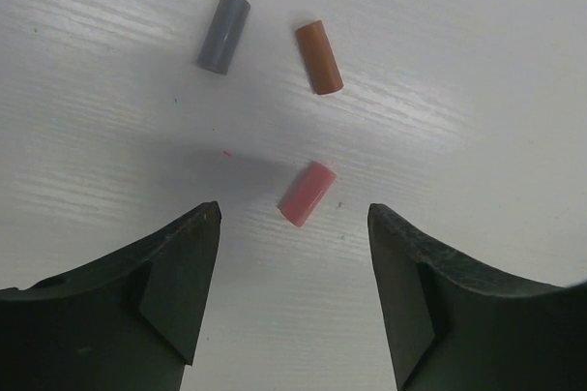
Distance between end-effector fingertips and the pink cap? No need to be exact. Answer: roughly 0.03 meters
